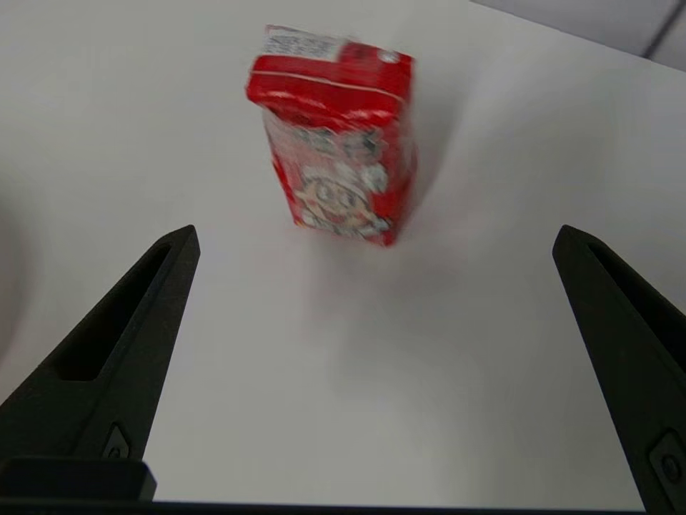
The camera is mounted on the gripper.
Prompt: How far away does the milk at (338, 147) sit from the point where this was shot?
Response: 0.157 m.

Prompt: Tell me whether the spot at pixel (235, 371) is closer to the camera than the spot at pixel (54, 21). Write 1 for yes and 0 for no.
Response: 1

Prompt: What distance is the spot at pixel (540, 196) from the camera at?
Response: 0.227 m.

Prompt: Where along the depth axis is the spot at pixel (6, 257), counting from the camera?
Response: 0.235 m.

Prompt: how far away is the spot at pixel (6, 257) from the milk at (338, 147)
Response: 0.194 m.

